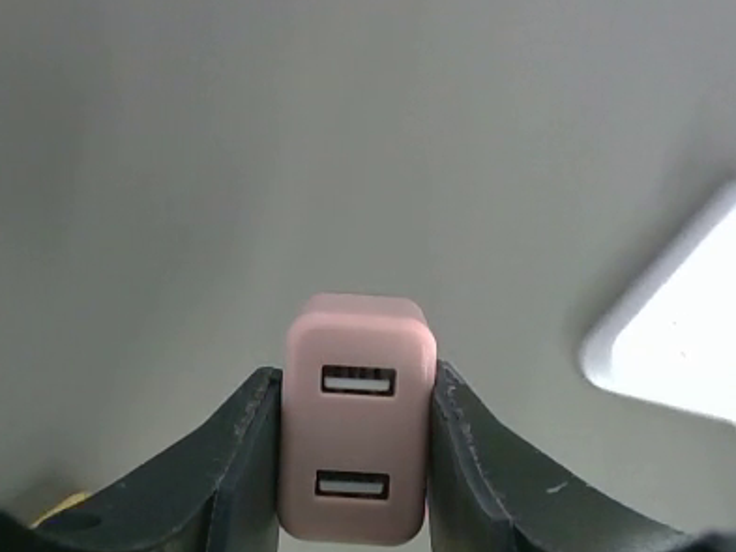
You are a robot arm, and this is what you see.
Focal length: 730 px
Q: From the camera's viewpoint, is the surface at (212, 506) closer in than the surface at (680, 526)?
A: yes
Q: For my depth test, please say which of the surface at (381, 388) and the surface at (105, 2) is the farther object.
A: surface at (105, 2)
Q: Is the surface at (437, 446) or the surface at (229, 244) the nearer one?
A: surface at (437, 446)
